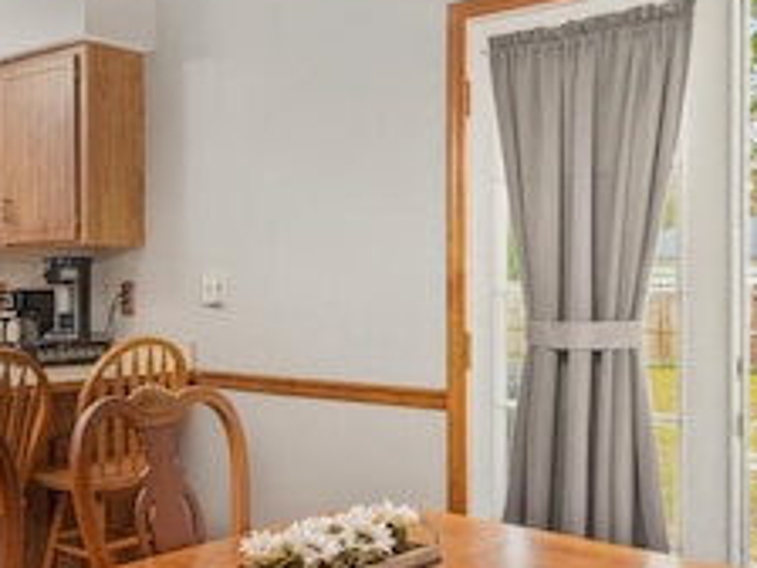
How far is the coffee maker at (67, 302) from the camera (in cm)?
440.6
